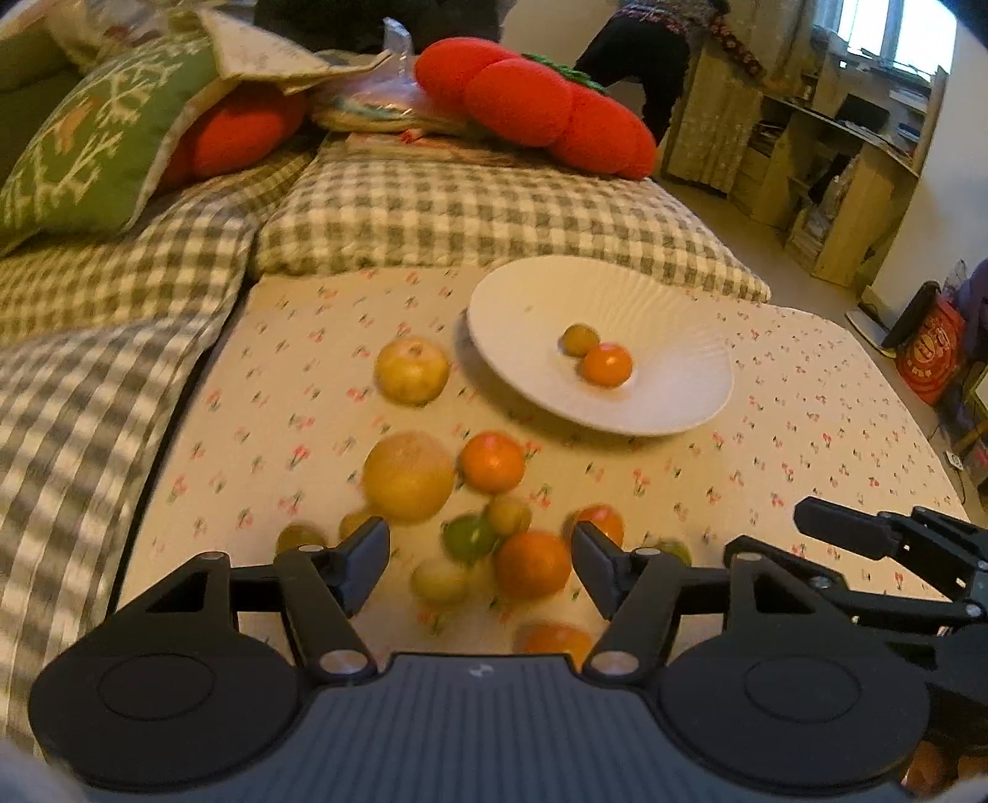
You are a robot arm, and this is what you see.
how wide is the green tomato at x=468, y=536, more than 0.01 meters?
Yep
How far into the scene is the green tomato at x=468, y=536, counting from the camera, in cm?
The green tomato at x=468, y=536 sits about 23.8 centimeters away.
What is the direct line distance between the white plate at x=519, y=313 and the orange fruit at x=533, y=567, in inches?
I'd say 8.5 inches.
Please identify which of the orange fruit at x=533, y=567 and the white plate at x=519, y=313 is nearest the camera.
The orange fruit, it seems.
